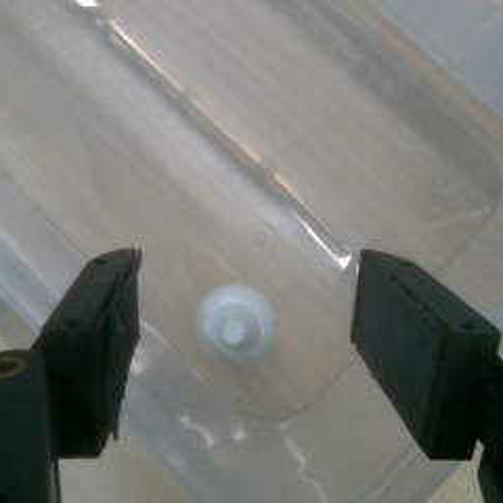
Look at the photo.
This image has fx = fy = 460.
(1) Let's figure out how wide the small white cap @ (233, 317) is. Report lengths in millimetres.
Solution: 38
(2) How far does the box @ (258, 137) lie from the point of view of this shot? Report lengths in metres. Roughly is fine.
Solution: 0.23
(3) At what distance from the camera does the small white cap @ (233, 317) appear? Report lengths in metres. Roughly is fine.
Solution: 0.22
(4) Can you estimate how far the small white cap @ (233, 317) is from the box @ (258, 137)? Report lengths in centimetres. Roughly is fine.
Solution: 9
